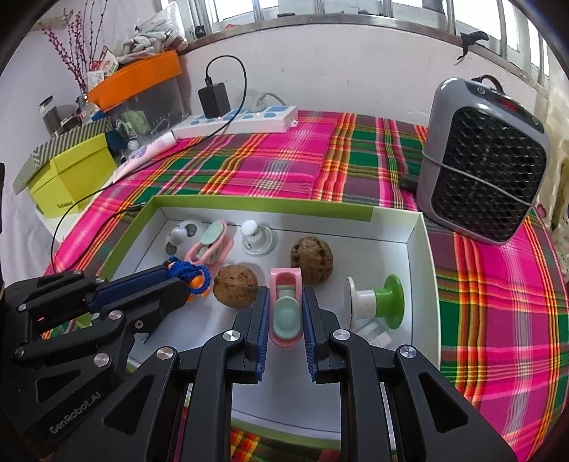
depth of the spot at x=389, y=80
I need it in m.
0.318 meters

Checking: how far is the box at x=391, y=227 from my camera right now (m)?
0.149 meters

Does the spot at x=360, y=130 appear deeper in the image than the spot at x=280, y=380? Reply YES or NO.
YES

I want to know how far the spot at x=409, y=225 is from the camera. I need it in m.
0.143 meters

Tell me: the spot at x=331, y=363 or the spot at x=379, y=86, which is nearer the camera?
the spot at x=331, y=363

